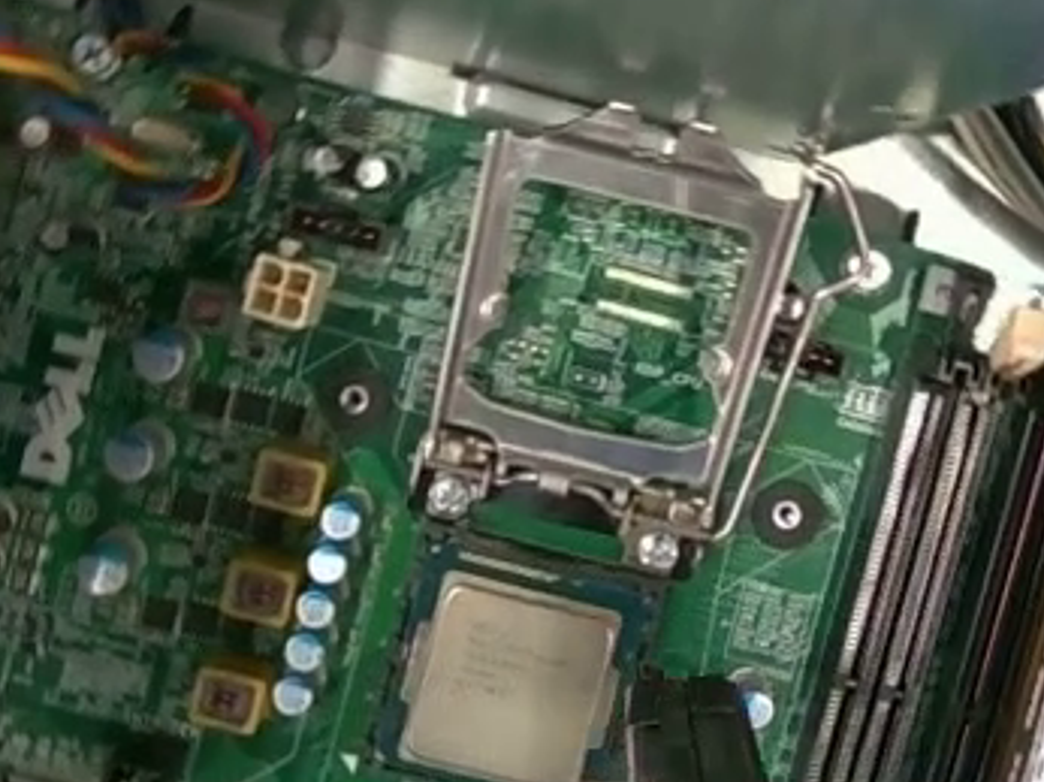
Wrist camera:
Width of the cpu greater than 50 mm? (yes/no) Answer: no
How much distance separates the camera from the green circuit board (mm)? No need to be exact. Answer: 200 mm
